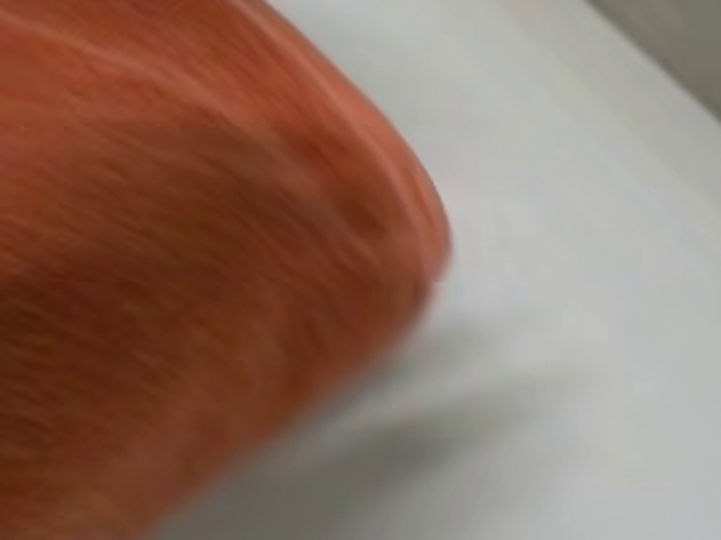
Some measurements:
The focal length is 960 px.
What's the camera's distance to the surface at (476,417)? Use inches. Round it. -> 11 inches
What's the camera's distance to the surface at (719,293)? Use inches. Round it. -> 17 inches
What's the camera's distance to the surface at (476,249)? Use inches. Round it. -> 14 inches
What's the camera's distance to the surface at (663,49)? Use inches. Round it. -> 27 inches
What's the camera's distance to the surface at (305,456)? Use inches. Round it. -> 9 inches
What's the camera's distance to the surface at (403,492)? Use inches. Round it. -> 9 inches
